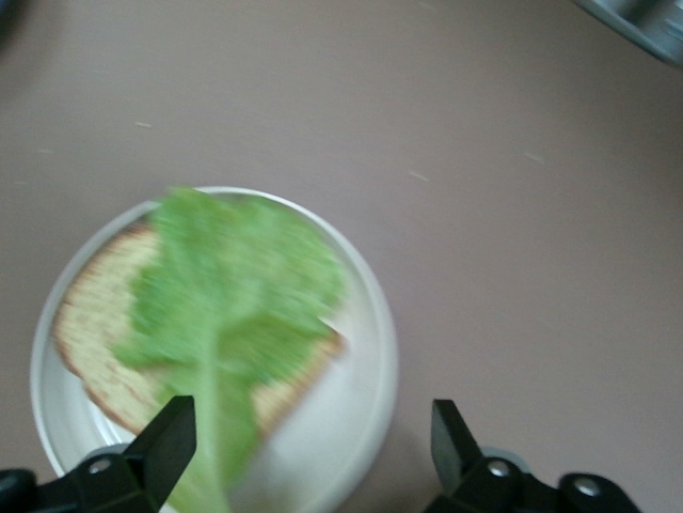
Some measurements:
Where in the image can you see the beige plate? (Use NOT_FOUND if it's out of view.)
352,417
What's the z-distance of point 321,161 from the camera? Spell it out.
two hundred eighty-seven millimetres
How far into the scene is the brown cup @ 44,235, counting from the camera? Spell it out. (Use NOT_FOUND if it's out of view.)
NOT_FOUND
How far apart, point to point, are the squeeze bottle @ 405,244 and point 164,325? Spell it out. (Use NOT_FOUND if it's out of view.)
NOT_FOUND
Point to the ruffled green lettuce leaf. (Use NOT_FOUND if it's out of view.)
240,290
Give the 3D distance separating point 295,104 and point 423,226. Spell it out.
one hundred twenty-six millimetres
